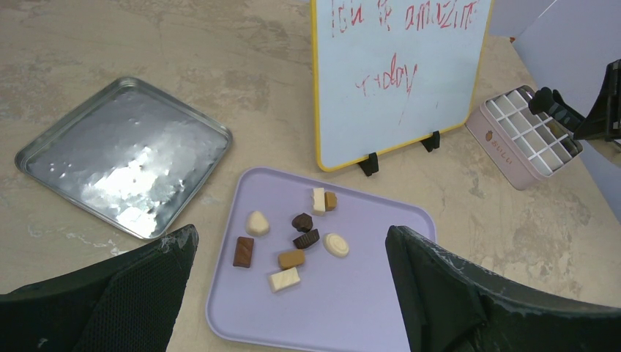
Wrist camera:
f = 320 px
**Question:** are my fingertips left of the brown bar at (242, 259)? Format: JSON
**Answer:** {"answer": false}

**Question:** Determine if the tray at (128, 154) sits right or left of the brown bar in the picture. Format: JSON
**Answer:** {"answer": "left"}

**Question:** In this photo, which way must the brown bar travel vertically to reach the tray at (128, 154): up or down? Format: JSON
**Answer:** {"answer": "up"}

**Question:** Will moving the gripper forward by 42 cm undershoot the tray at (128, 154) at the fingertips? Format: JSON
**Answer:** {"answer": false}

